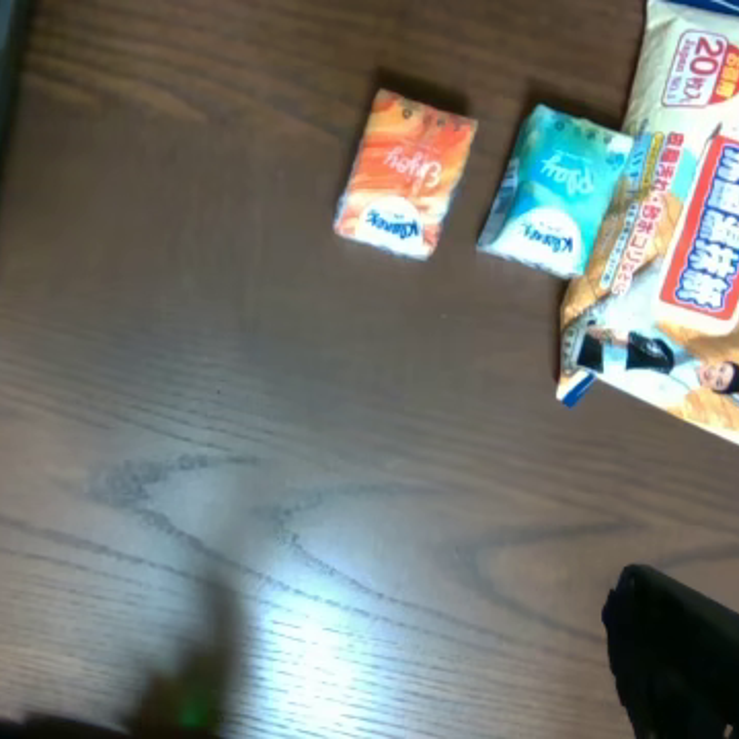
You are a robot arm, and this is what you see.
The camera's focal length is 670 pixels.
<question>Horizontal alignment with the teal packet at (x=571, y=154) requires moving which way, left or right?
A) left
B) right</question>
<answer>B</answer>
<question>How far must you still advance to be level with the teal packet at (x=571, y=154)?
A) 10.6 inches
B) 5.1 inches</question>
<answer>A</answer>
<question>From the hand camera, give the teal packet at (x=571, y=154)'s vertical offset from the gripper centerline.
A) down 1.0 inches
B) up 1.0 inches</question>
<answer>B</answer>
